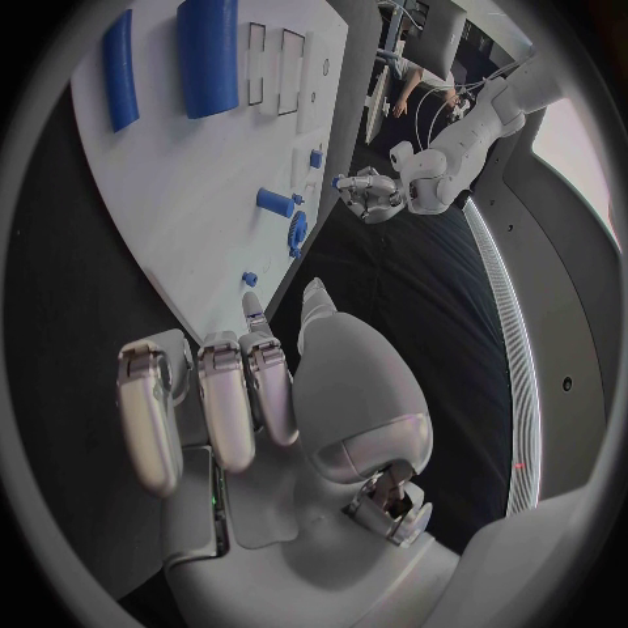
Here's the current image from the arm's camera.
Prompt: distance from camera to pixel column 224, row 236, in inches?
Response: Somewhere near 5.4in.

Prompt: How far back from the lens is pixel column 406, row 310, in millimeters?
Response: I'd estimate 738mm.

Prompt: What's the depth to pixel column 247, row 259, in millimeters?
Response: It's 191mm away.

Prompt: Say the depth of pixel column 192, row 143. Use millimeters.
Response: It's roughly 80mm from the lens.

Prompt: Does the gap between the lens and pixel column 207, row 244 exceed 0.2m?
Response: No

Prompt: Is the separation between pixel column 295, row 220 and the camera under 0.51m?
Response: Yes

